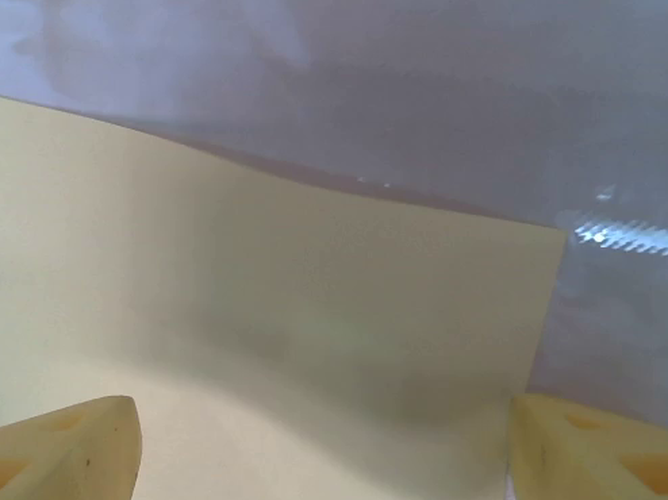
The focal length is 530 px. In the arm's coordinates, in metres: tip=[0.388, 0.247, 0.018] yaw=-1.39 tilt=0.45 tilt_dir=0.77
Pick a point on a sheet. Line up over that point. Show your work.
Sheet: pixel (226, 323)
Where the gripper would land: (334, 400)
Error right in the picture: about -0.022 m
Error up in the picture: about 0.014 m
Picture right, in the arm's axes = (cos(yaw), sin(yaw)) = (cos(-1.39), sin(-1.39)) = (0.180, -0.984)
Picture up, in the arm's axes = (-sin(yaw), cos(yaw)) = (0.984, 0.180)
Move = error right * picture right + error up * picture up = -0.022 * (0.180, -0.984) + 0.014 * (0.984, 0.180) = (0.010, 0.024) m
Goal = tip + move = (0.388, 0.247) + (0.010, 0.024) = (0.398, 0.271) m
Length of the move = sqrt(0.010^2 + 0.024^2) = 0.026 m
Already lined up (within 0.02 m)? 0.026 >= 0.02, so no
